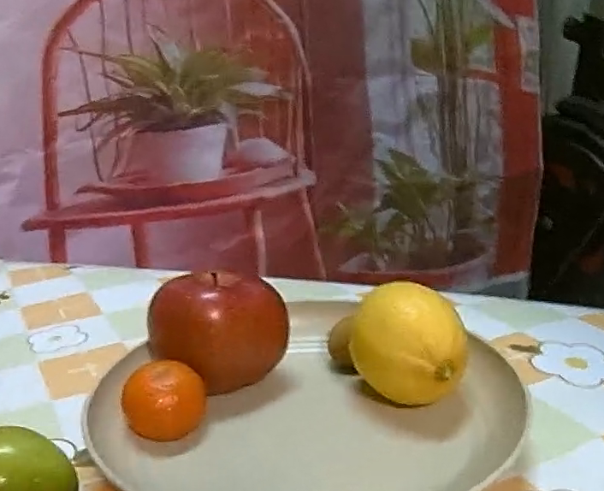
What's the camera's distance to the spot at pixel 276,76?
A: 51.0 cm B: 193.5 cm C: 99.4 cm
C
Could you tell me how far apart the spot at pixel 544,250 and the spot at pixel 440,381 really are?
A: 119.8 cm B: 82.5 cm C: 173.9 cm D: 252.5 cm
A
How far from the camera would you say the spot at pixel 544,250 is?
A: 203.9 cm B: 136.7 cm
B
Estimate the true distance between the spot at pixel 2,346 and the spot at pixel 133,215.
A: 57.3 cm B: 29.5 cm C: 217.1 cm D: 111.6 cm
A
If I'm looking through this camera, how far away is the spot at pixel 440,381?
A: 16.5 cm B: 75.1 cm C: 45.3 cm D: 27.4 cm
D
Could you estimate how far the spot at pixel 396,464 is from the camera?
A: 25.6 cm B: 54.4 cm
A
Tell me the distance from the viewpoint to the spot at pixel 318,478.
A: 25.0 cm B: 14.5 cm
A
